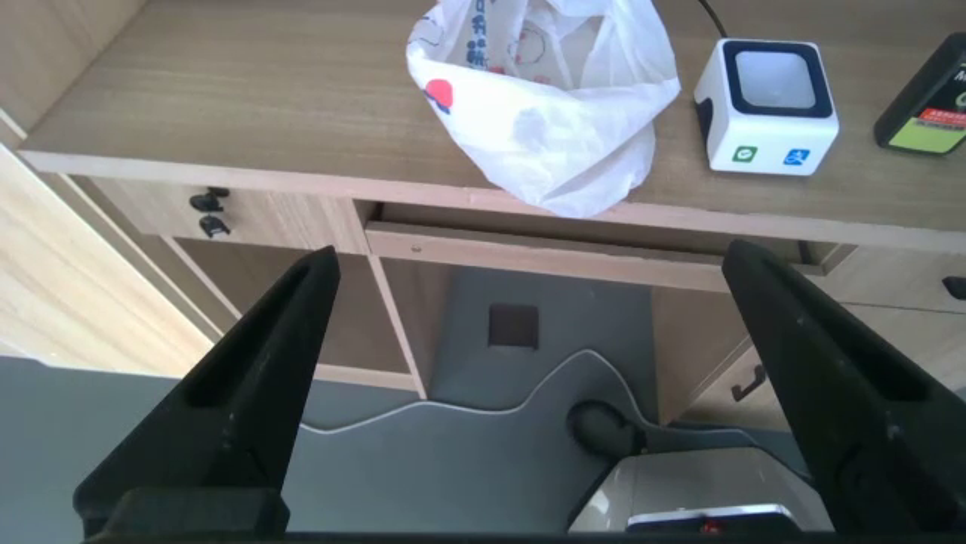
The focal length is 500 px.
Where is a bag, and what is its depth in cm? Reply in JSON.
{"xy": [544, 91], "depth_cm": 38.7}
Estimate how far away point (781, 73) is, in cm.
44.5
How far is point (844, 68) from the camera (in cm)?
55.3
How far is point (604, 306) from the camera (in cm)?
118.0
